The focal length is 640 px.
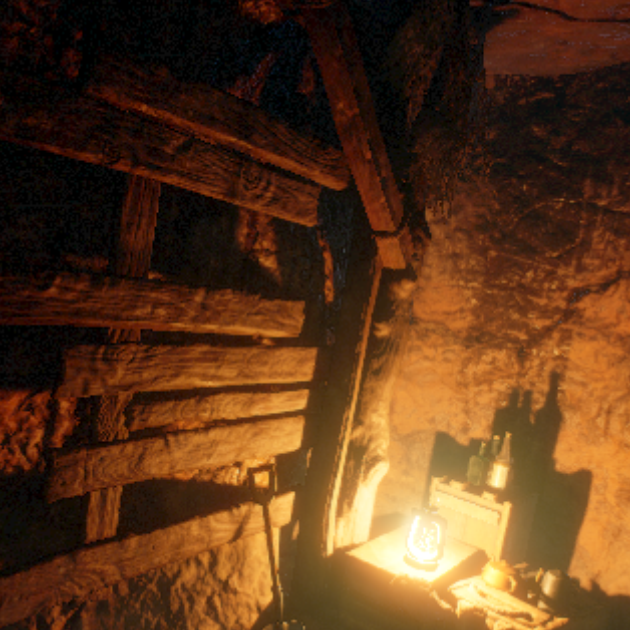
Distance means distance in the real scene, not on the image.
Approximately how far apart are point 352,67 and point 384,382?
218 cm

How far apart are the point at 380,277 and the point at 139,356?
2.24 m

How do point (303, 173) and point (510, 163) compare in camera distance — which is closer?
point (303, 173)

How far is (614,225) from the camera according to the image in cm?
569

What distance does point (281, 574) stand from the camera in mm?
5394

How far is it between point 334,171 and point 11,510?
2.82 meters

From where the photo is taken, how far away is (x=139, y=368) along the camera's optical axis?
3.06 meters

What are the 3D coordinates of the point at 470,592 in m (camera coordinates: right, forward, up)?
(1.03, 4.41, -1.91)

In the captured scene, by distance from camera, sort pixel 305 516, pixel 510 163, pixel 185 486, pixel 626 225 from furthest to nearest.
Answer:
1. pixel 510 163
2. pixel 626 225
3. pixel 305 516
4. pixel 185 486

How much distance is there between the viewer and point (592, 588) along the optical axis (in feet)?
17.4

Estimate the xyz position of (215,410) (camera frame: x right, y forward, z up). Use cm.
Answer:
(-58, 361, -56)

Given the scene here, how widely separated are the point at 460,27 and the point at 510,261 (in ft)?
7.36

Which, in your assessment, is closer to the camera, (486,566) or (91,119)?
(91,119)

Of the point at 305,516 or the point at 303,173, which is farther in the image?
the point at 305,516

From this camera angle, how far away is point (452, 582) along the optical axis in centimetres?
453

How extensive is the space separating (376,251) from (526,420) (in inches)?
100

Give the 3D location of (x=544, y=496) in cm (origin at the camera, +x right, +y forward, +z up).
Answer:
(197, 585, -162)

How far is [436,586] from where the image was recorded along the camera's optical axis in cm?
447

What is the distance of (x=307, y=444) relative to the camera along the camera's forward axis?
14.8 ft

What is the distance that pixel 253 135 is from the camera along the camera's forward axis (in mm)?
3511

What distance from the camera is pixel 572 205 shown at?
19.3ft

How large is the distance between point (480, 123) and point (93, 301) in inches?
121

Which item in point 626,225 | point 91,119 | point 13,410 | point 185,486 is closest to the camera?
point 91,119
